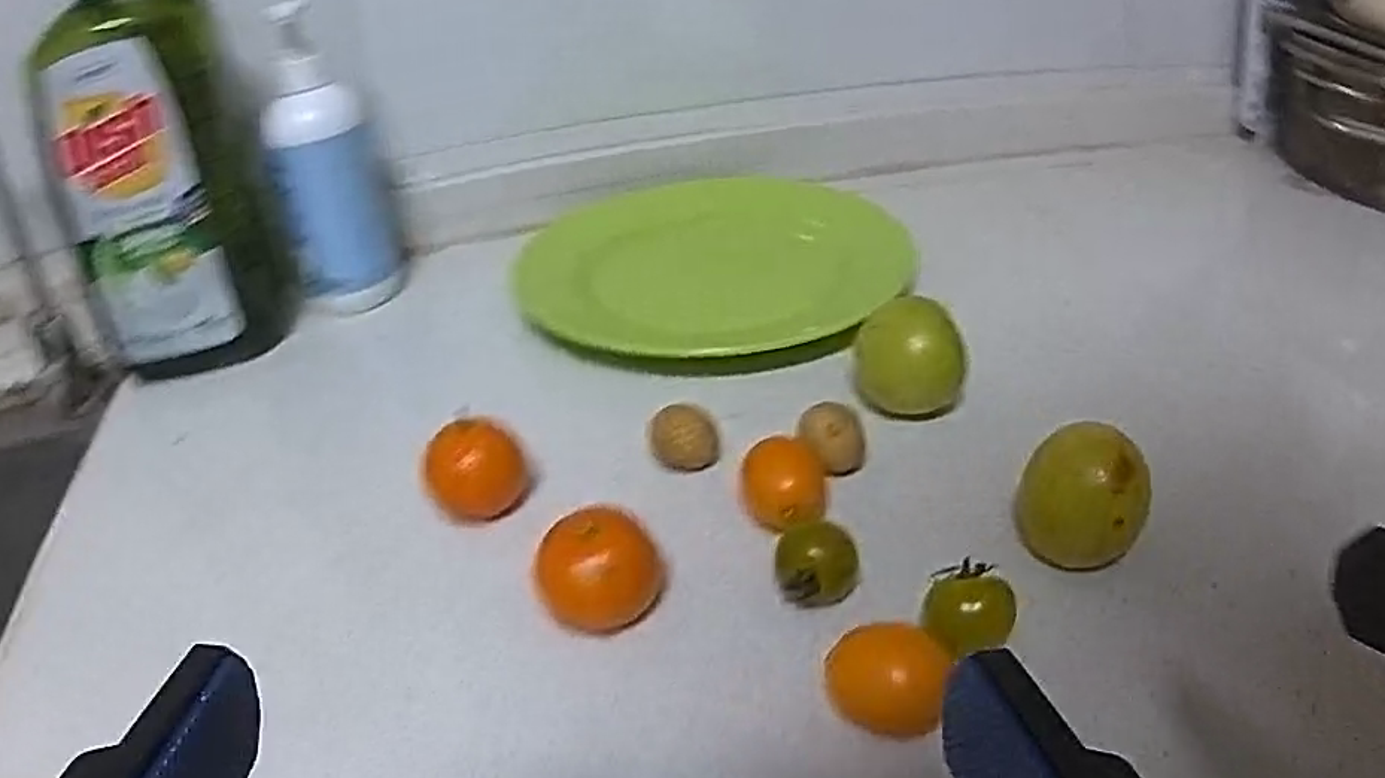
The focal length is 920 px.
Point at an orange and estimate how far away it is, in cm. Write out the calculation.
Location: (595, 565)
Opposite edges: (570, 515), (626, 627)
Size in the image = sqrt((626 - 570)**2 + (627 - 515)**2) = 125 px
Actual size ~ 4.0 cm
Depth = focal length * actual size / size in the image = 920 * 4.0 / 125 = 29.4 cm
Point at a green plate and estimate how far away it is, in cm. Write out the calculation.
Location: (702, 270)
Opposite edges: (515, 291), (912, 247)
Size in the image = sqrt((912 - 515)**2 + (291 - 247)**2) = 399 px
Actual size ~ 21.7 cm
Depth = focal length * actual size / size in the image = 920 * 21.7 / 399 = 50.0 cm
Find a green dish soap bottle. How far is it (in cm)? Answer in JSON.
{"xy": [148, 155], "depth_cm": 42.4}
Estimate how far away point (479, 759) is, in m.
0.260
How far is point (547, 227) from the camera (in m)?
0.547
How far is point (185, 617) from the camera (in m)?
0.326
